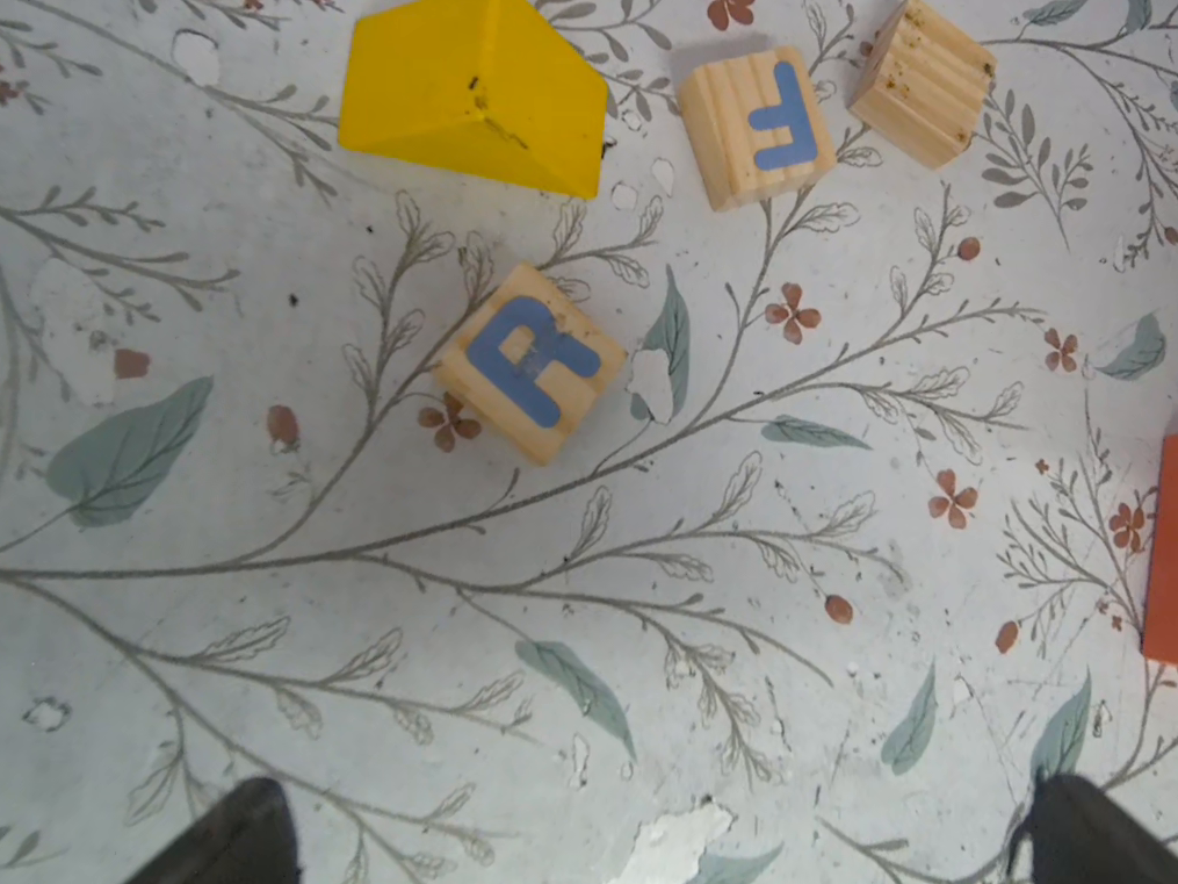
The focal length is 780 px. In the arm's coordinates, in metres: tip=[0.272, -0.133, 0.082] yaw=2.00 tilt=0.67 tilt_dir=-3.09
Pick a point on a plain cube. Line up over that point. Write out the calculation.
Plain cube: pixel (924, 83)
Going straight down, the gripper lands at: (559, 685)
Error right in the image ~ 0.091 m
Error up in the image ~ 0.138 m
Image right, in the arm's axes = (cos(yaw), sin(yaw)) = (cos(2.00), sin(2.00)) = (-0.416, 0.909)
Image up, in the arm's axes = (-sin(yaw), cos(yaw)) = (-0.909, -0.416)
Move = error right * image right + error up * image up = 0.091 * (-0.416, 0.909) + 0.138 * (-0.909, -0.416) = (-0.163, 0.025) m
Target = tip + move = (0.272, -0.133) + (-0.163, 0.025) = (0.109, -0.108) m
Length of the move = sqrt((-0.163)**2 + 0.025**2) = 0.165 m
Already lined up (within 0.02 m)? 0.165 >= 0.02, so no
